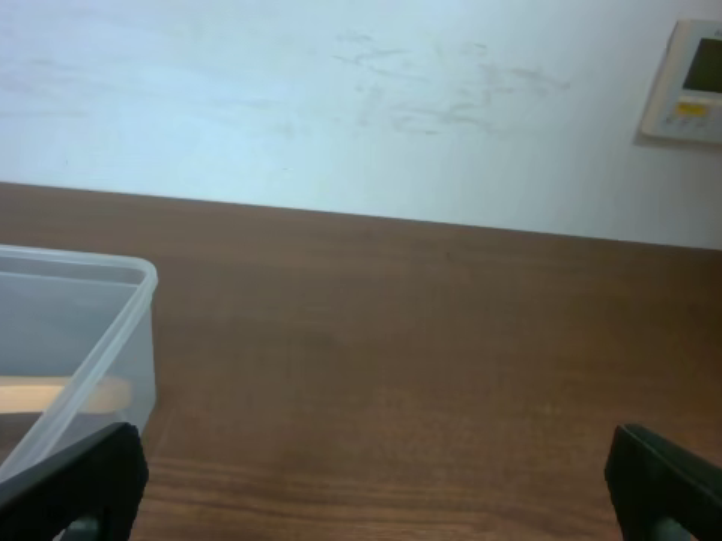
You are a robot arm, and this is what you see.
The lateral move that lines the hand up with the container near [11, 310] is 22 cm left.
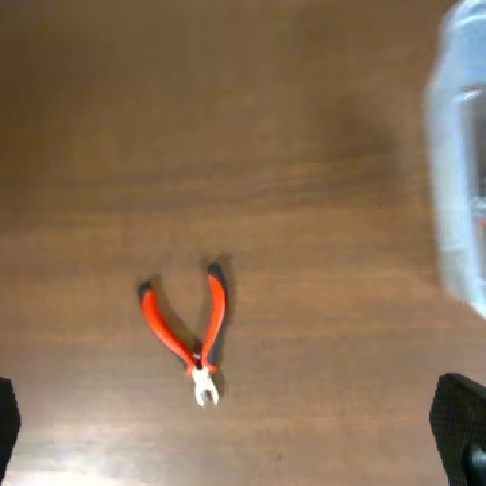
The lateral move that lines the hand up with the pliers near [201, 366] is 2 cm left.
